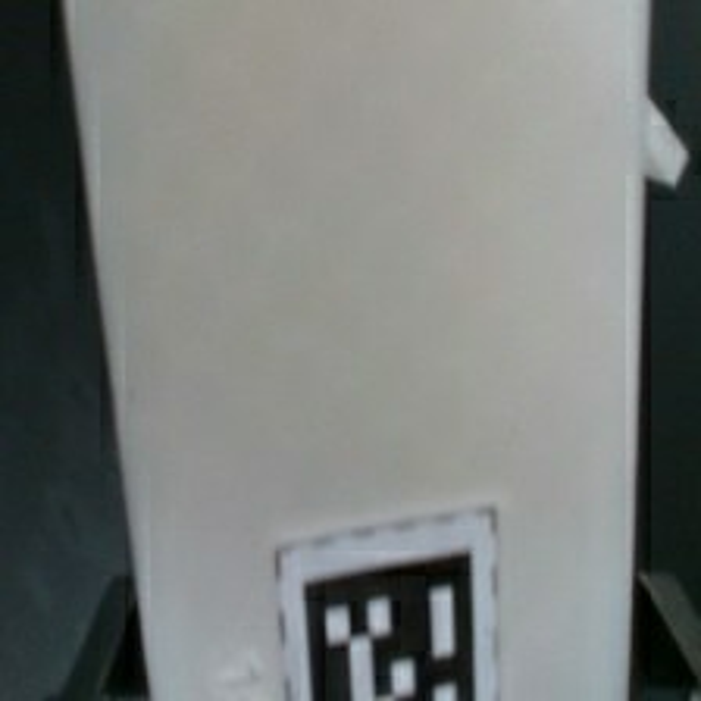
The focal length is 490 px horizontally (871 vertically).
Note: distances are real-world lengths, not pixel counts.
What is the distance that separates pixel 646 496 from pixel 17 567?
322 millimetres

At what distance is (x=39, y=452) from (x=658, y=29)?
0.304m

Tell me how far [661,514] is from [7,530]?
1.093 feet

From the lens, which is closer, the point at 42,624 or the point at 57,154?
the point at 57,154

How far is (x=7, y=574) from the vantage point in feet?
0.835

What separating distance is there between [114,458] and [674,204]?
0.894 feet

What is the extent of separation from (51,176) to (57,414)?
6.5 cm

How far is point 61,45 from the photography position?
0.687ft

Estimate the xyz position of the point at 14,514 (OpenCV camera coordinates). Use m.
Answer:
(-0.172, 0.048, 0.249)

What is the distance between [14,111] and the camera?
21.4 cm

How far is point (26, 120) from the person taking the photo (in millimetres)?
215

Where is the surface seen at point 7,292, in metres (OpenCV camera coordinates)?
(-0.160, -0.014, 0.228)

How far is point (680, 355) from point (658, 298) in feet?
0.070

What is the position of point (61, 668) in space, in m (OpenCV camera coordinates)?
(-0.157, 0.097, 0.265)

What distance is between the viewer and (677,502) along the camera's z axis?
254mm

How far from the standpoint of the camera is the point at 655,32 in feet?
0.692

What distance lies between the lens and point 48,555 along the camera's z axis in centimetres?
25.3

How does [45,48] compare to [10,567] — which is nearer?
[45,48]

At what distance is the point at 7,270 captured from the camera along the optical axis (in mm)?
226

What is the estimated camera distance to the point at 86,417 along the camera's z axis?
0.788 feet
